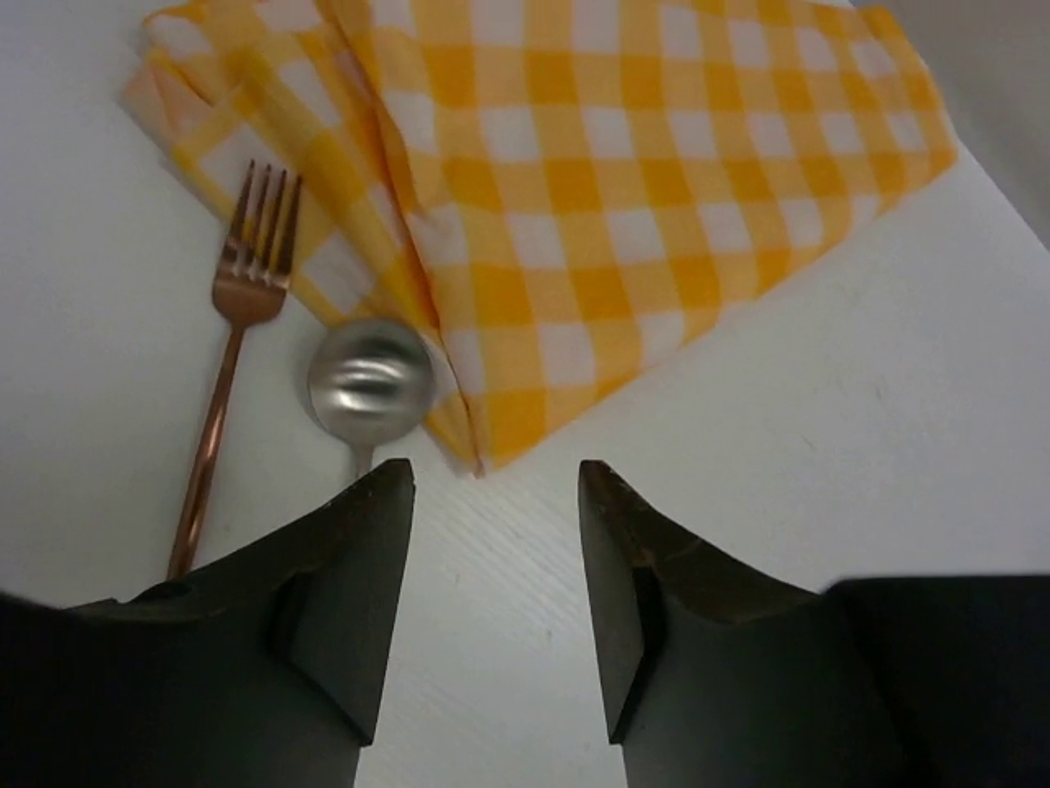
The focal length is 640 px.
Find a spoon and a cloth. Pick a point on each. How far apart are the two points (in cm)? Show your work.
Spoon: at (369, 378), depth ≈ 24.0 cm
Cloth: at (548, 181), depth ≈ 28.5 cm
Offset in the image plane ≈ 11.2 cm
Depth offset = 28.5 - 24.0 = 4.5 cm
Total distance = √(offset in the image plane² + depth offset²) = √(11.2² + 4.5²) = 12.1 cm
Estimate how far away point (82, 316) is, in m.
0.227
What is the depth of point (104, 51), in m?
0.242
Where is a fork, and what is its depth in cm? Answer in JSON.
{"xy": [250, 288], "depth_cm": 24.4}
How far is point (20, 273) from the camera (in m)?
0.221
